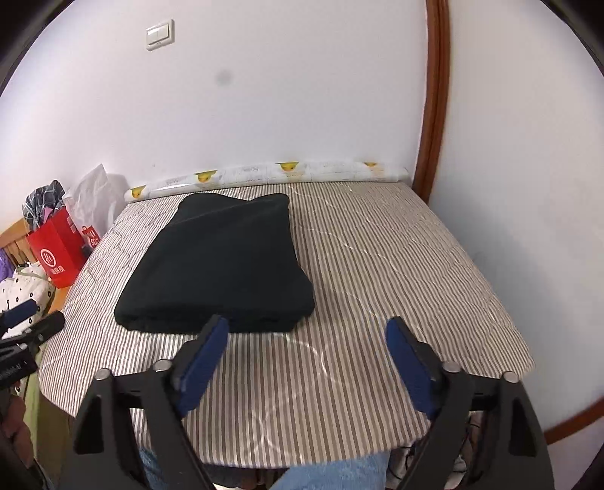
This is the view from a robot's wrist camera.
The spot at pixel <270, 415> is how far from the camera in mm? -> 213 millimeters.
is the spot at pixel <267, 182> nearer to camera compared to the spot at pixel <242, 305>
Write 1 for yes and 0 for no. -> 0
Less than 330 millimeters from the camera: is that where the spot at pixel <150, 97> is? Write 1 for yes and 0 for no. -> 0
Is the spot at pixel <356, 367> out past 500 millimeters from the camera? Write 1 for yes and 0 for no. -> 0
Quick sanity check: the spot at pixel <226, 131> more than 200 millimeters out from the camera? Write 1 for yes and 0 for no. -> 1
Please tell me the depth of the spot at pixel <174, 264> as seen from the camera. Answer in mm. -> 307 millimeters.
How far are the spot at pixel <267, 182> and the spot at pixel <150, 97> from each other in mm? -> 459 millimeters.
